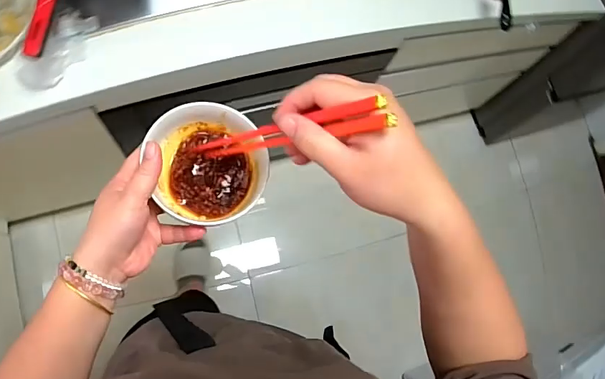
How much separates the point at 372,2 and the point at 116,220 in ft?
1.946

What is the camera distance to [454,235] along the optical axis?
0.971 feet

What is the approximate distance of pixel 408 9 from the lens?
746 millimetres

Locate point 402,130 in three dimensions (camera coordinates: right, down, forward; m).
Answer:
(0.064, -0.036, 0.270)

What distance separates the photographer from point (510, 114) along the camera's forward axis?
149.3 centimetres

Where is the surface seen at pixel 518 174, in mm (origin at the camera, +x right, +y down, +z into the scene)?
(895, -58, 1636)

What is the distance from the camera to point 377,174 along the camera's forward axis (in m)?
0.273

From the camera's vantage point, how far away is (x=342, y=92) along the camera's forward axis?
0.282 m

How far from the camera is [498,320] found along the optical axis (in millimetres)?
327

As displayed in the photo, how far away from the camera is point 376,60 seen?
0.872 m

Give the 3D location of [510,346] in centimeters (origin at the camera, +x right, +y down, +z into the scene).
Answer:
(18.7, 12.5, 32.9)

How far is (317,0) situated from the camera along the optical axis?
2.304 feet

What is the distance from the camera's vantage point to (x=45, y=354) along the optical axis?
30.9cm
